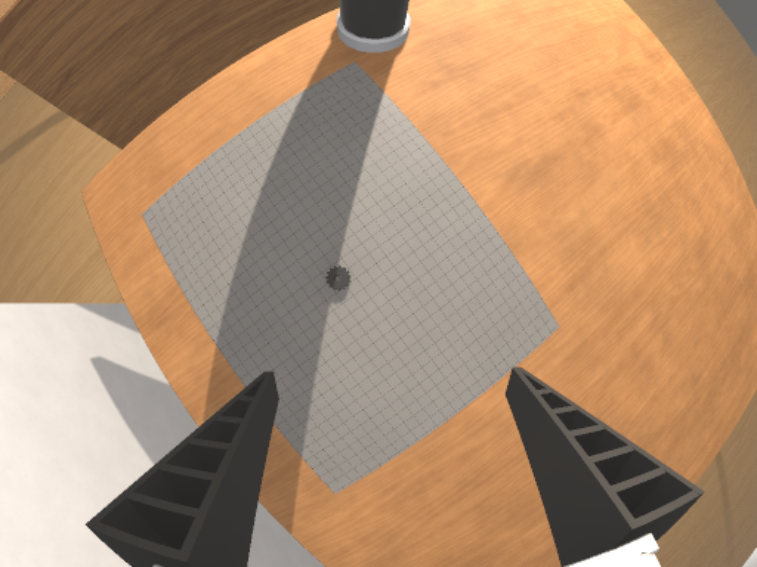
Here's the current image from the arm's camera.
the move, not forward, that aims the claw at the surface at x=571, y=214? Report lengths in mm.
The move is 222 mm right and 21 mm up.
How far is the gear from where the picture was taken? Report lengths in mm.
The camera is 321 mm from the gear.
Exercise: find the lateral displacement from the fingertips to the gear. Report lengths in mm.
Should be 34 mm left.
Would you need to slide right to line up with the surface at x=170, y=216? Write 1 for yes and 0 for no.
0
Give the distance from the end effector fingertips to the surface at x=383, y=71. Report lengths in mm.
The gap is 359 mm.
